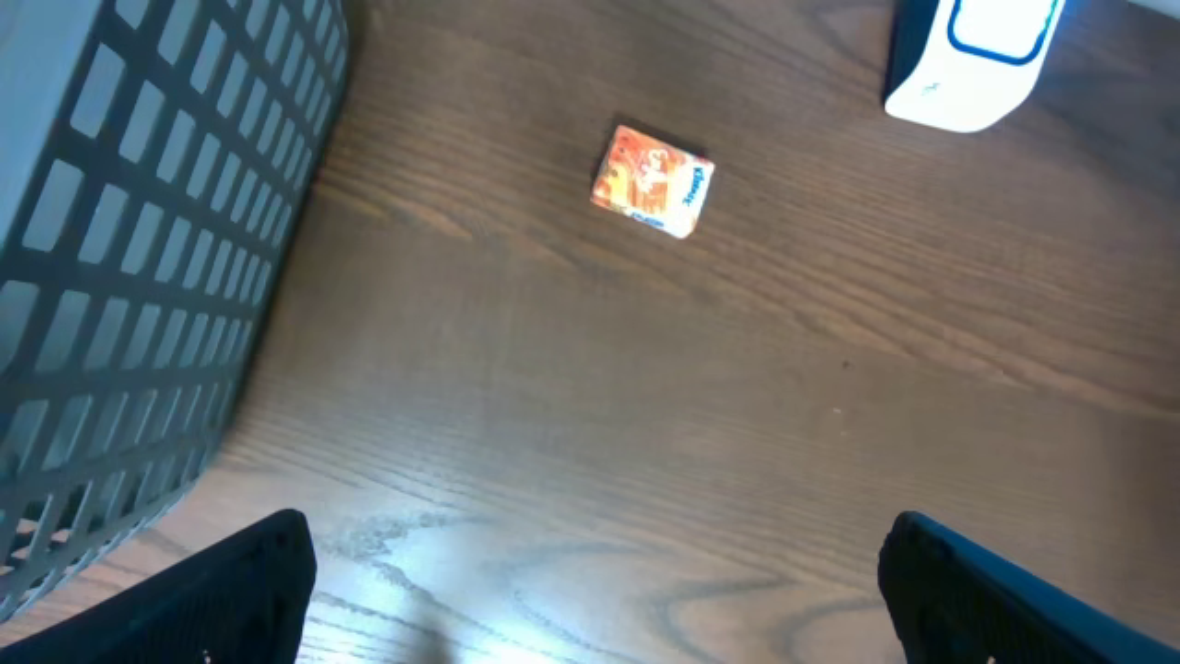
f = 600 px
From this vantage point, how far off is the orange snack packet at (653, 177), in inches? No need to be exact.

16 in

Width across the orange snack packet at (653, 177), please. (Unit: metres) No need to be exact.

0.08 m

